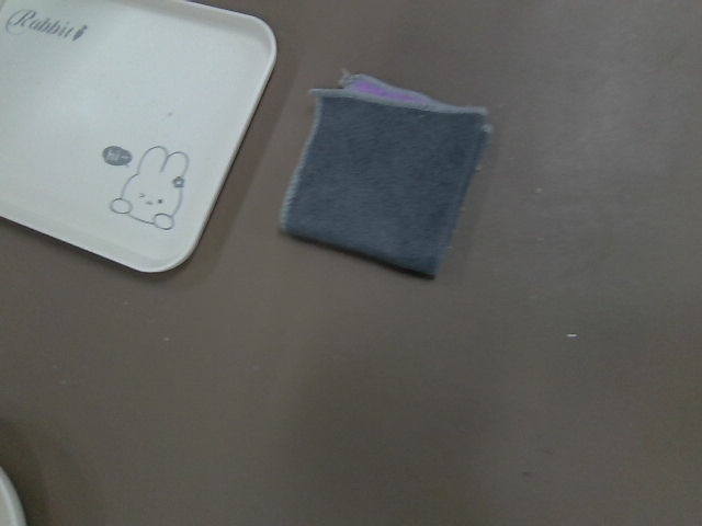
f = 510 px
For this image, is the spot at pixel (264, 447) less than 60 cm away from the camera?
Yes

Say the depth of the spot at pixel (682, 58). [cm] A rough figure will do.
36

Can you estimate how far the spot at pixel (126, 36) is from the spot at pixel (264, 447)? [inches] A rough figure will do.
15

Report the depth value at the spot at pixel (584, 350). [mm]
331

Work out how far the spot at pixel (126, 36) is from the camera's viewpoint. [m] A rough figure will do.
0.45

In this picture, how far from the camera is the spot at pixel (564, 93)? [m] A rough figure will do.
0.37

